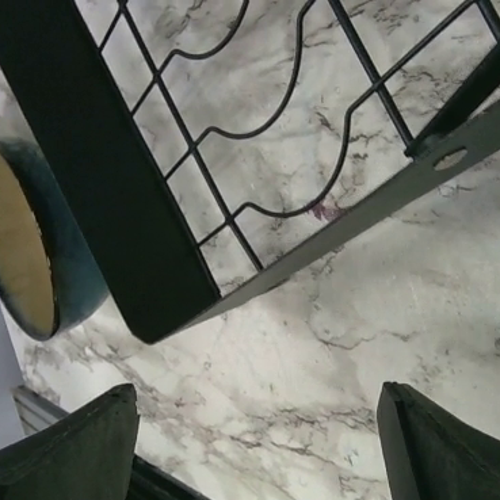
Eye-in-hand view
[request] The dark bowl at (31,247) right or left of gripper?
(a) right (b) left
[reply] (b)
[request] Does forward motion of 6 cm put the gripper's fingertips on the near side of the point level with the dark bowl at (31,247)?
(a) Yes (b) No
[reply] (a)
